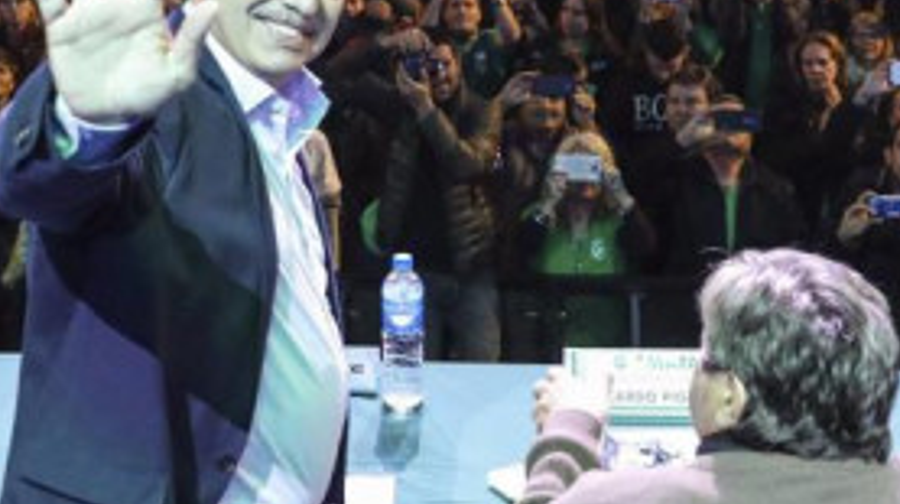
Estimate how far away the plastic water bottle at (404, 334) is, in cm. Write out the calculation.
Edges: (404, 252), (400, 417)
Actual size ≈ 31.0 cm
Apparent size = √((404 - 400)² + (417 - 252)²) = 165 px
Focal length ≈ 1870 px
Distance from the camera = focal length × actual size / apparent size = 1870 × 31.0 / 165 = 351.3 cm
